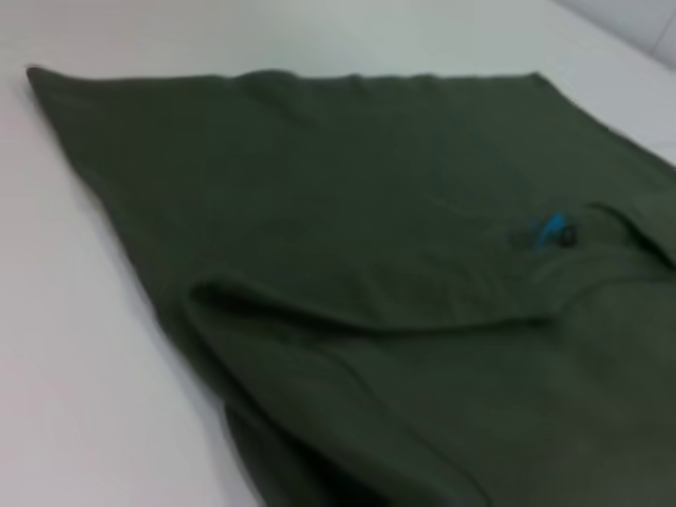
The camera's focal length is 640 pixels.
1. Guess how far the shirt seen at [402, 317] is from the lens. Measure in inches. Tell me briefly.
Depth: 13.1 inches.
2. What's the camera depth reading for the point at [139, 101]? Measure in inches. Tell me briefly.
Roughly 17.1 inches.
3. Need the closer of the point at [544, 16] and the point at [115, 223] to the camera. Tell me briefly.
The point at [115, 223] is the nearer one.
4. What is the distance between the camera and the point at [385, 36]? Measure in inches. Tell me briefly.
Around 26.6 inches.
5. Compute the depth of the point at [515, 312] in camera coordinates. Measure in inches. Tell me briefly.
14.3 inches.
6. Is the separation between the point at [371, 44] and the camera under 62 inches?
yep
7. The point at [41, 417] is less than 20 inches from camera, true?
yep
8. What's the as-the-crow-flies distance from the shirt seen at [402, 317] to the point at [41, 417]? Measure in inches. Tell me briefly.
6.8 inches or so.
